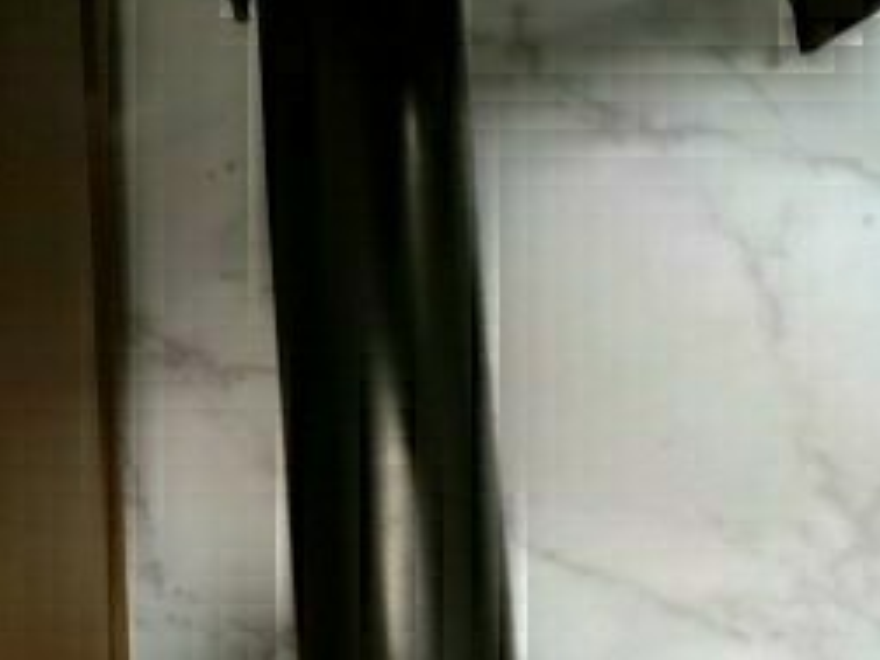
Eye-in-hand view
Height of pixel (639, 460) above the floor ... 0 millimeters.
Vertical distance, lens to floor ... 188 millimeters.
